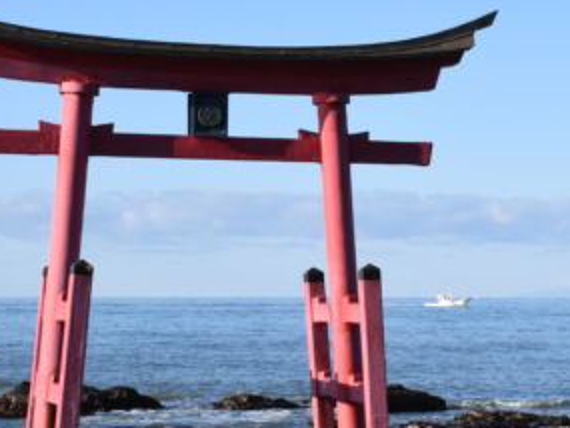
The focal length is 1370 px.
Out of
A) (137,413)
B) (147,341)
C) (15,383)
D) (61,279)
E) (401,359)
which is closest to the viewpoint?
(61,279)

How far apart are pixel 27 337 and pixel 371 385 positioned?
2779 inches

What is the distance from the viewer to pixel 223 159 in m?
12.0

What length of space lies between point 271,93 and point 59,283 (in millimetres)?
2486

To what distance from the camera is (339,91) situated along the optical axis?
12.0 meters

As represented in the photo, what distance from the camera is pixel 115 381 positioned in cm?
4403

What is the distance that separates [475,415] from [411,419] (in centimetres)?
278

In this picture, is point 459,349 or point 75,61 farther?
point 459,349

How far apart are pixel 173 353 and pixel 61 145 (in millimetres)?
48937

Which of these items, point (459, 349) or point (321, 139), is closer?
point (321, 139)

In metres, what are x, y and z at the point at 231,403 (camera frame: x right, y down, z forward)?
(-1.24, 4.37, 31.93)

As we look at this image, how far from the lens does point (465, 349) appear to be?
217 feet

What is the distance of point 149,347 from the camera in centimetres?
6557

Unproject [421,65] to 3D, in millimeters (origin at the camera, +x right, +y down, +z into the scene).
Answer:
(1203, -1319, 12116)

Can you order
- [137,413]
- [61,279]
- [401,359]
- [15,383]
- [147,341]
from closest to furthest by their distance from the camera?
[61,279]
[137,413]
[15,383]
[401,359]
[147,341]

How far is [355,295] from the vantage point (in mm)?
11852

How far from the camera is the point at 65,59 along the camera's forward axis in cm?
1141

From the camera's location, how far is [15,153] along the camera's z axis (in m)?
11.8

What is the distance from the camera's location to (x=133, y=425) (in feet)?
88.6

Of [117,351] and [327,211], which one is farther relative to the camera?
[117,351]

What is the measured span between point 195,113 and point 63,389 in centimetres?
269

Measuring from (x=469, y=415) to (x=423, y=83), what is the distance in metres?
15.6

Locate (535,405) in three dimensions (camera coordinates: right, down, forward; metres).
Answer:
(6.01, 4.60, 32.66)
